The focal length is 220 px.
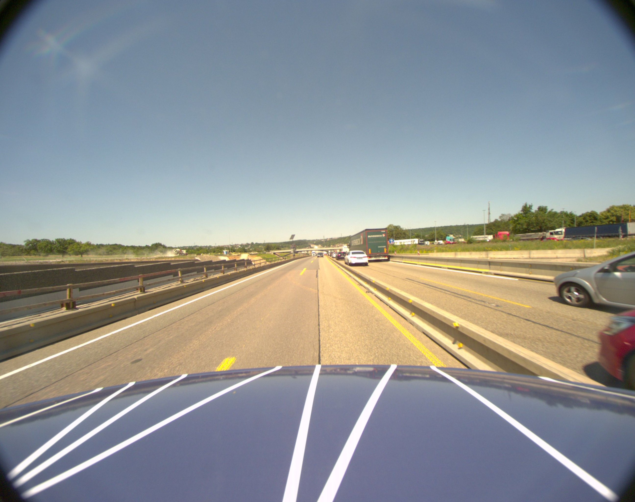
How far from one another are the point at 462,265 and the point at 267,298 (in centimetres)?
1222

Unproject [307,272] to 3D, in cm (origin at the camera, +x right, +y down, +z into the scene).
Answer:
(-87, 147, 1752)

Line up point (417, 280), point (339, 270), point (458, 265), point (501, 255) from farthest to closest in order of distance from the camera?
point (501, 255) > point (339, 270) > point (458, 265) > point (417, 280)

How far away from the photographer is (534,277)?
9183 millimetres

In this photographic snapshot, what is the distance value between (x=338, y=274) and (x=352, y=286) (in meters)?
4.97

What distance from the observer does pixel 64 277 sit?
30.5 m

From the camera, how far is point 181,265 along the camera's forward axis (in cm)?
5581

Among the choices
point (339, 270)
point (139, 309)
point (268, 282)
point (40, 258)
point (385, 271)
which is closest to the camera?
point (139, 309)

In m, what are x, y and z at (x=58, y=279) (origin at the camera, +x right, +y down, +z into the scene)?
(-34.77, 3.49, 29.77)

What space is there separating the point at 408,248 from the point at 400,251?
91.1 inches

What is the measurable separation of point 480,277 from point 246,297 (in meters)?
11.5

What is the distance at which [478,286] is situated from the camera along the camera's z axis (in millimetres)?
8976

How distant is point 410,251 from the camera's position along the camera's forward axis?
47.2 m

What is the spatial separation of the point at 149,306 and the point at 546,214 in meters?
91.2

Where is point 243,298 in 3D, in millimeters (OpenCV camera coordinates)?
(-2804, 1670, 8270)

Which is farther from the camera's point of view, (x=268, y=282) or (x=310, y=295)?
(x=268, y=282)

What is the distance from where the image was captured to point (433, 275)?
12931mm

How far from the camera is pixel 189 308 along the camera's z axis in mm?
7309

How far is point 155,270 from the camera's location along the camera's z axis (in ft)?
154

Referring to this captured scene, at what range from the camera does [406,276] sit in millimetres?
12978

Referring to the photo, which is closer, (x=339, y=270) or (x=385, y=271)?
(x=385, y=271)

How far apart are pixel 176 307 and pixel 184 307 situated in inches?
22.4
